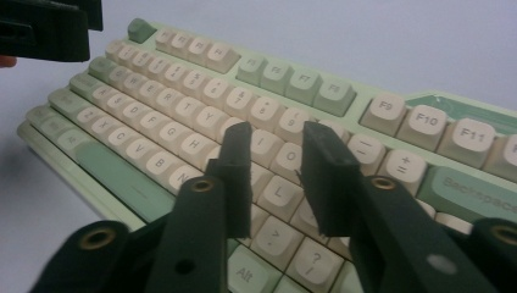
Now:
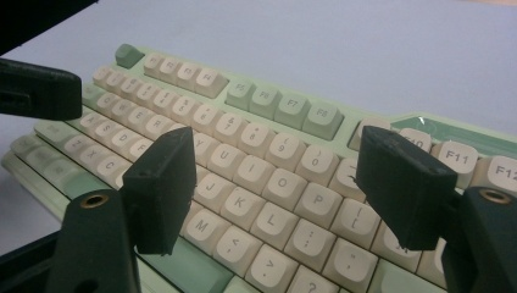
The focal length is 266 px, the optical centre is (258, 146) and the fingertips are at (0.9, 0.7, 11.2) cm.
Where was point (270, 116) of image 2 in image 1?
[280, 92]
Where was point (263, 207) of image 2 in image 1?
[270, 180]
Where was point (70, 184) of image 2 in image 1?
[81, 153]
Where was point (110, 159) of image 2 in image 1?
[121, 130]
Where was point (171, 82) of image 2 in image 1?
[181, 56]
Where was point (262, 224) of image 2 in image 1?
[269, 195]
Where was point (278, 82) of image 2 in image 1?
[289, 57]
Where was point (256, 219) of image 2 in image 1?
[263, 190]
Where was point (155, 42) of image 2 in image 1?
[167, 18]
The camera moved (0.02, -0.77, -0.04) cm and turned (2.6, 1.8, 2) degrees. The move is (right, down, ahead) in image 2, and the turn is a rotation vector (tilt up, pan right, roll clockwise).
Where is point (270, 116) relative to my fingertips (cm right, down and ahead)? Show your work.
Same point in image 1: (280, 92)
Lens distortion: small
Corrected for the turn = (280, 92) rotated by (-2.6, -1.8, -2) degrees = (270, 104)
Shift in y = 104 − 116 = -12 px
Pixels from centre = 104 − 146 = -42 px
Depth = (focal length × move down − pixels from centre × move ahead) ÷ shift = (266 × (-0.77) − (-42) × (-0.04)) ÷ (-12) = (-204.82 − 1.68) ÷ (-12) = -206.5 ÷ (-12) = 17.2 cm
Right of the camera = (x − centre x) × depth ÷ focal length = (270 − 258) × 17.2 ÷ 266 = 0.8 cm
Down from the camera = (y − centre y) × depth ÷ focal length = (116 − 146) × 17.2 ÷ 266 = -1.9 cm
From the fingertips = (right, down, depth) − fingertips = (0.8, -1.9, 17.2) − (0.9, 0.7, 11.2) = (-0.1, -2.6, 6.0) cm
Between the fingers? no
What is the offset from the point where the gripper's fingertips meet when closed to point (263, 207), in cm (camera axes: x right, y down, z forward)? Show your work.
Same point in image 1: (270, 180)
Lens distortion: small
Corrected for the turn = (270, 180) rotated by (-2.6, -1.8, -2) degrees = (263, 192)
Shift in y = 192 − 207 = -15 px
Pixels from centre = 192 − 146 = 46 px
Depth = (focal length × move down − pixels from centre × move ahead) ÷ shift = (266 × (-0.77) − 46 × (-0.04)) ÷ (-15) = (-204.82 − (-1.84)) ÷ (-15) = -202.98 ÷ (-15) = 13.5 cm
Right of the camera = (x − centre x) × depth ÷ focal length = (263 − 258) × 13.5 ÷ 266 = 0.3 cm
Down from the camera = (y − centre y) × depth ÷ focal length = (207 − 146) × 13.5 ÷ 266 = 3.1 cm
From the fingertips = (right, down, depth) − fingertips = (0.3, 3.1, 13.5) − (0.9, 0.7, 11.2) = (-0.6, 2.4, 2.3) cm
Between the fingers? no
